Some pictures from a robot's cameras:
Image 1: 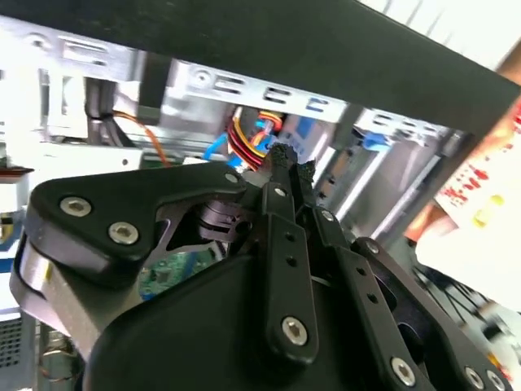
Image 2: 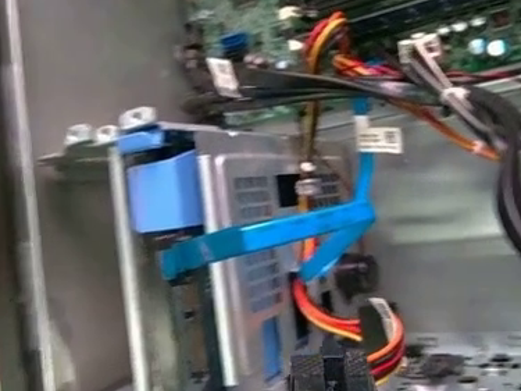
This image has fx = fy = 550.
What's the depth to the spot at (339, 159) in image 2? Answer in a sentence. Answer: The photo places the spot at (339, 159) in image 2 at a depth of 31.9cm.
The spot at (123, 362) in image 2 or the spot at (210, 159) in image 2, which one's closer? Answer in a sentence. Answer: Out of the spot at (210, 159) in image 2 and the spot at (123, 362) in image 2, closest to the camera is the spot at (210, 159) in image 2.
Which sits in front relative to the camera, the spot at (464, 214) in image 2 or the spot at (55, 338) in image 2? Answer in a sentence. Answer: Comparing how far the spot at (464, 214) in image 2 and the spot at (55, 338) in image 2 are from the camera, the nearer is the spot at (55, 338) in image 2.
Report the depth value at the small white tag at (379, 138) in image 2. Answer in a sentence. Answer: Along the camera's viewing axis, the small white tag at (379, 138) in image 2 is 26.9cm out.
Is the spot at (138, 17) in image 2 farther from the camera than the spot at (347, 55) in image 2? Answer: Yes.
